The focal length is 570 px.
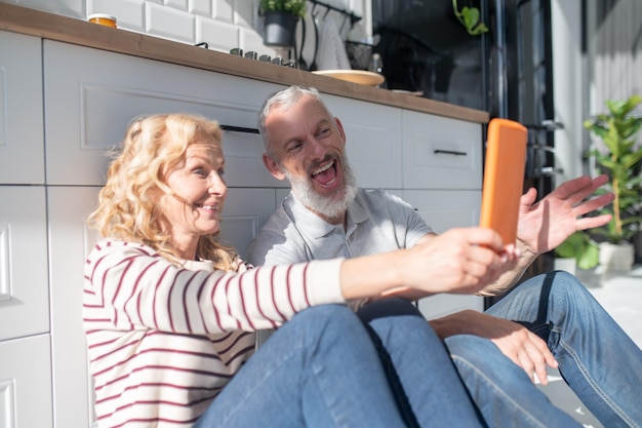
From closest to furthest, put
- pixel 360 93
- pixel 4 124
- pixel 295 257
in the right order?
pixel 4 124 → pixel 295 257 → pixel 360 93

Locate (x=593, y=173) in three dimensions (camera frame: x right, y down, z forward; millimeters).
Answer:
(2194, -322, 4562)

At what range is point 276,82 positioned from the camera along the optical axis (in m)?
1.37

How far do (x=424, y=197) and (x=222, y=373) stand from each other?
1121 millimetres

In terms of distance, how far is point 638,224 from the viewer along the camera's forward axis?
4.23 meters

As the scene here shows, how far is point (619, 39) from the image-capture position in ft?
14.5

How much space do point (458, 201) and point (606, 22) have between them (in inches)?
134

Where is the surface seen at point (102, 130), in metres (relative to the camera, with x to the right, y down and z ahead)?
(-0.40, -0.15, 1.04)

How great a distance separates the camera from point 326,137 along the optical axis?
4.33 ft

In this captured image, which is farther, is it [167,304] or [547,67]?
[547,67]

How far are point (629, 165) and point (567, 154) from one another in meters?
0.42

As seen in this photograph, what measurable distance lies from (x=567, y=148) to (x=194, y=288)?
4111mm

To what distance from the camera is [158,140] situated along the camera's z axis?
37.5 inches

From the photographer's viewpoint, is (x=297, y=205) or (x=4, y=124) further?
(x=297, y=205)

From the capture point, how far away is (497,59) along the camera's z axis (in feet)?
7.83

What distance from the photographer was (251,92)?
1.32m

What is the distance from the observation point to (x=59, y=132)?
973 mm

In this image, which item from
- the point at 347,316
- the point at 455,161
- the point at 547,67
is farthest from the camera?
the point at 547,67

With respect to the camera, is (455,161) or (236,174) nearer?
(236,174)

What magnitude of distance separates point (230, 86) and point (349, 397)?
798 mm

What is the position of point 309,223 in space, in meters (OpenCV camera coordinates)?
(-0.03, 0.02, 1.29)

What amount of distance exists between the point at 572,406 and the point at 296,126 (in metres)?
1.12

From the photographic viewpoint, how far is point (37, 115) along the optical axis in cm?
94
